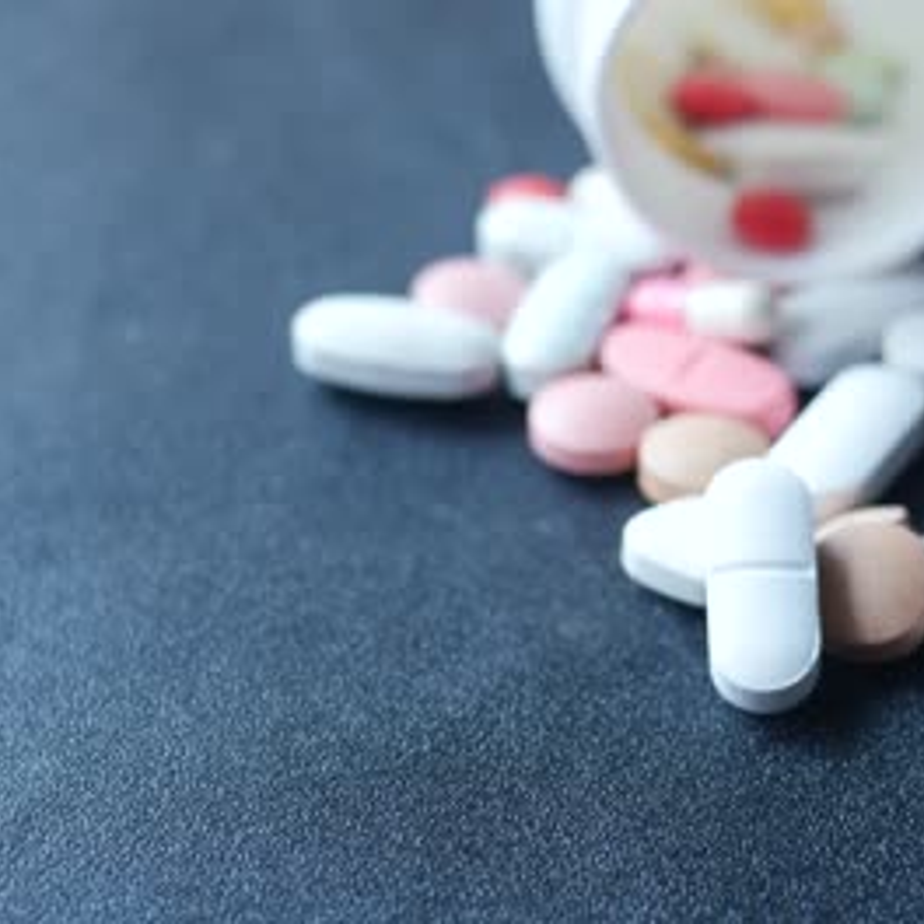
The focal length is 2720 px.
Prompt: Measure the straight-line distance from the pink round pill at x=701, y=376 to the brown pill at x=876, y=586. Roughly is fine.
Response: ~0.03 metres

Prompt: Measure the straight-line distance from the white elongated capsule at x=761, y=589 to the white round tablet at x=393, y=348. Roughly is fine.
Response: ~0.04 metres

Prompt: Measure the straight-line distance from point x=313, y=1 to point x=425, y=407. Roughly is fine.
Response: ~0.06 metres

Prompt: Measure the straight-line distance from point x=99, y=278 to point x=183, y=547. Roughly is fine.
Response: ~0.04 metres

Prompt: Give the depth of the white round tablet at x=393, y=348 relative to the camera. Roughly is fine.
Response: ~0.21 metres

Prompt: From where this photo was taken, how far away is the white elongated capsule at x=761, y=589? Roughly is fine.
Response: ~0.19 metres

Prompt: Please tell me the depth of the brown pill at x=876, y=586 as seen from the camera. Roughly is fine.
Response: ~0.19 metres

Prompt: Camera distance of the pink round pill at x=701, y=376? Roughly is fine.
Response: ~0.21 metres

